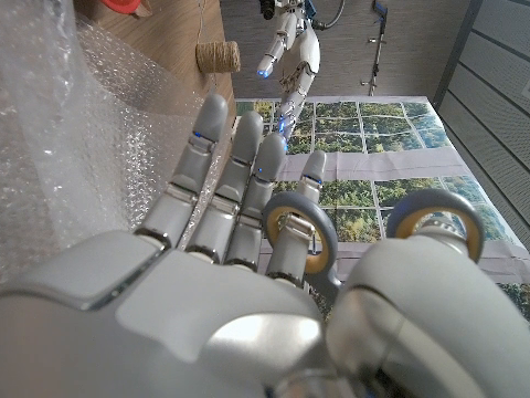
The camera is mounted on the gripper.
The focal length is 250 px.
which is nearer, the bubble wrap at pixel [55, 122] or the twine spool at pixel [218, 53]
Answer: The bubble wrap
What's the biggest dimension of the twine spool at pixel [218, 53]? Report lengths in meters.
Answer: Around 0.114 meters
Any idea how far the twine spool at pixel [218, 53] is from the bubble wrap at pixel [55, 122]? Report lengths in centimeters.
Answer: Around 57.2 centimeters
